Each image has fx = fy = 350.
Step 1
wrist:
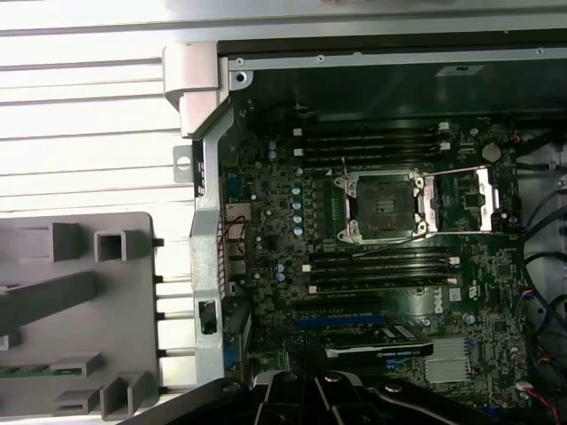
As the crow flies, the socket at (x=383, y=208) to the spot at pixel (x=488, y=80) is 15 centimetres.
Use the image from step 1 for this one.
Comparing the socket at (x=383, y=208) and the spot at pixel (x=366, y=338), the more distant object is the socket at (x=383, y=208).
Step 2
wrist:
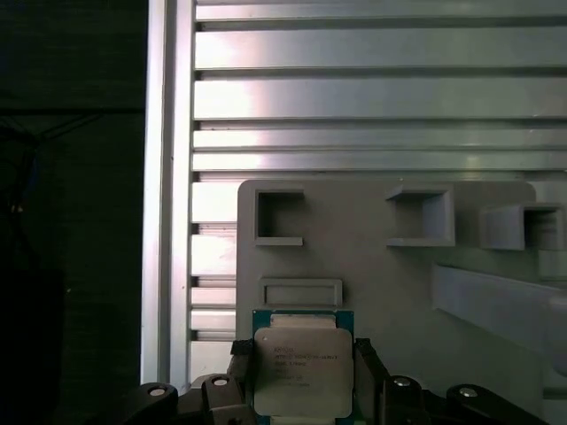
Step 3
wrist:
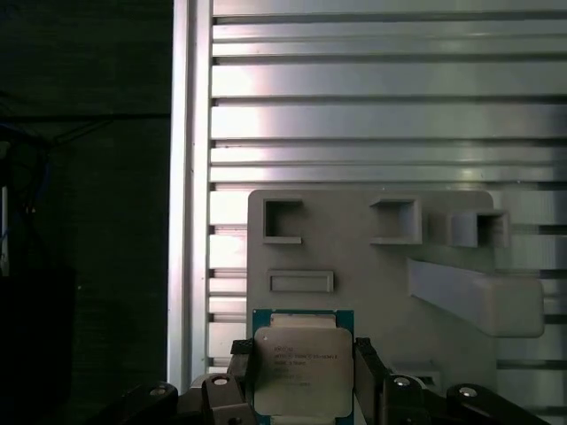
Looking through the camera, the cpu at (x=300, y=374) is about 15 centimetres away.
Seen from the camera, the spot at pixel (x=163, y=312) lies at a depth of 115 centimetres.
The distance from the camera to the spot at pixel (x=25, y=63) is 124 centimetres.
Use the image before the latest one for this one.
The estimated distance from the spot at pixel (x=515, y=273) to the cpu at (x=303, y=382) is 19 centimetres.
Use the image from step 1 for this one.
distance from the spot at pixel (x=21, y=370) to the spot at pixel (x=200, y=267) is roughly 29 centimetres
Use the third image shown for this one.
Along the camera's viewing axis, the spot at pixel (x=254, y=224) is 32 centimetres out.
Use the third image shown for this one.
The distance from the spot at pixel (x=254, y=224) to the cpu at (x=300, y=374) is 18 centimetres.
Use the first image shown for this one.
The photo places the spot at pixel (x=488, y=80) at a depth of 26 centimetres.
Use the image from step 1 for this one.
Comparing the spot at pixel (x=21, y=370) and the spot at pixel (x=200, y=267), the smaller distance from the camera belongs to the spot at pixel (x=200, y=267).
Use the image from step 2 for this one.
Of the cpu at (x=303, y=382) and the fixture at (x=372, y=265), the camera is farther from the fixture.
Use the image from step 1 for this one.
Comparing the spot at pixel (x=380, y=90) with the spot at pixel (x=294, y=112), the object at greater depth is the spot at pixel (x=294, y=112).
